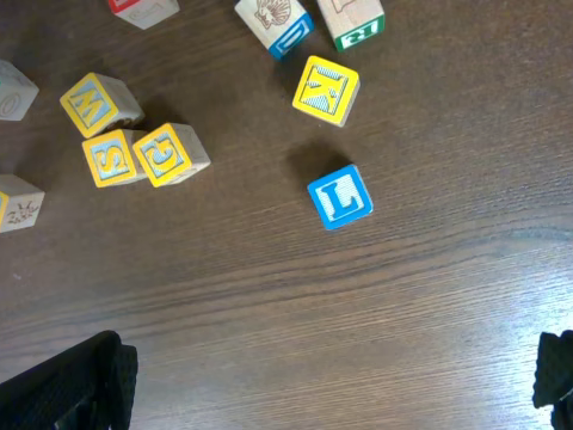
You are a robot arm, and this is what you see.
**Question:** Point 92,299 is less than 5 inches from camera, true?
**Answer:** no

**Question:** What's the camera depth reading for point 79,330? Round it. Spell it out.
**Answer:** thirteen inches

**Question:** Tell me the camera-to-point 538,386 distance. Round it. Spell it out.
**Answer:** three inches

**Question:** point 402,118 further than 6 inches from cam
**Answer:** yes

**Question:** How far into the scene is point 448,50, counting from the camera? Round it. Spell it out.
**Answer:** nine inches

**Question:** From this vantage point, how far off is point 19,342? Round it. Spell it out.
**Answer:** thirteen inches

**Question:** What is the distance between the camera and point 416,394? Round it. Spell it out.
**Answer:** eleven inches

